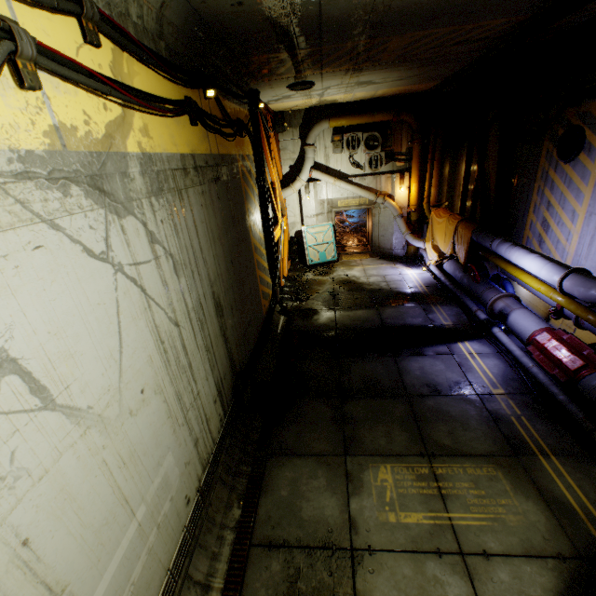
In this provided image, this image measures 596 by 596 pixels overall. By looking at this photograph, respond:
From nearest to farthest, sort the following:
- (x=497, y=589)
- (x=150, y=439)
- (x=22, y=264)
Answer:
(x=22, y=264) → (x=150, y=439) → (x=497, y=589)

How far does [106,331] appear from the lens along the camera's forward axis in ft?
9.04

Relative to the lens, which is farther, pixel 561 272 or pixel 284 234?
pixel 284 234

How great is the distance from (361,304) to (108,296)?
9.26 m

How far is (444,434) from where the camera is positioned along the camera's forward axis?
5.80 metres

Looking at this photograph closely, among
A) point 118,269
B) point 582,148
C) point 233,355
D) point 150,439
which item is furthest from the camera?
point 582,148

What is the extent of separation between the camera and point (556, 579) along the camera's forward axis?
148 inches

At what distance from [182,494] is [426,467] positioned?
158 inches

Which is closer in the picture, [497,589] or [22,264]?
[22,264]

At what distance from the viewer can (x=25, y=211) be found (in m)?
2.08

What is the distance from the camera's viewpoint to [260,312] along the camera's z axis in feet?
28.1

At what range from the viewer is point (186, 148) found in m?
4.57

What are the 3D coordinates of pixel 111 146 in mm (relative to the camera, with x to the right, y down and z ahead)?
(-1850, -1500, 2953)

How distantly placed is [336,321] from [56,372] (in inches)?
335

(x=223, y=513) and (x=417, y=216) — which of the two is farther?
(x=417, y=216)

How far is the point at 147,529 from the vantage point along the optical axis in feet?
10.4

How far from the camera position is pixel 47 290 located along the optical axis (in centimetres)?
221

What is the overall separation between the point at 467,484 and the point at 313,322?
6.21 meters

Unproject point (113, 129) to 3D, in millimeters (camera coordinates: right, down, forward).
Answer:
(-1856, -1688, 2992)

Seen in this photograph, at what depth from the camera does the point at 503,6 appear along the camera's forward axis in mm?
5160

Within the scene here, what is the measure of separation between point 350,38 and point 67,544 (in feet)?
27.3

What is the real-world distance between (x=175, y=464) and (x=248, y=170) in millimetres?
7065

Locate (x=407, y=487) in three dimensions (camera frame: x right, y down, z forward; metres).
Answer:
(1.83, 3.16, 4.97)
